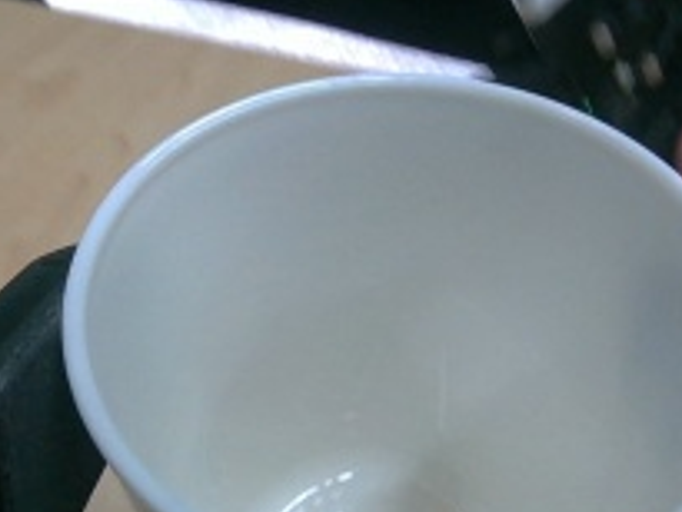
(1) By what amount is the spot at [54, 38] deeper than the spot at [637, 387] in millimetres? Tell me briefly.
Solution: About 335 millimetres.
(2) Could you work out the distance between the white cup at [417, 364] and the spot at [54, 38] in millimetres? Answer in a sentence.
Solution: It's about 381 millimetres.
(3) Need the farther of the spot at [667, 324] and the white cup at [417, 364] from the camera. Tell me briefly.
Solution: The white cup at [417, 364], I'd say.
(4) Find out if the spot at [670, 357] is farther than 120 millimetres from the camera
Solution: nope
